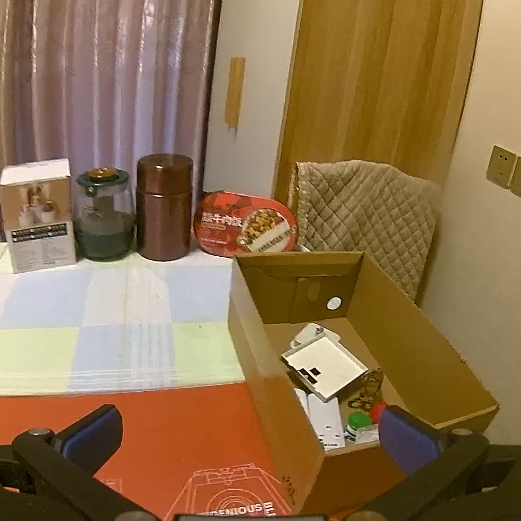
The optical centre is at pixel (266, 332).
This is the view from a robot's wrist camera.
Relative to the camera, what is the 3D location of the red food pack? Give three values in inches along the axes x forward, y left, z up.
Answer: (30.1, 1.8, 7.0)
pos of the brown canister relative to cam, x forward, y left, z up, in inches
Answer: (27.0, 6.5, 8.5)
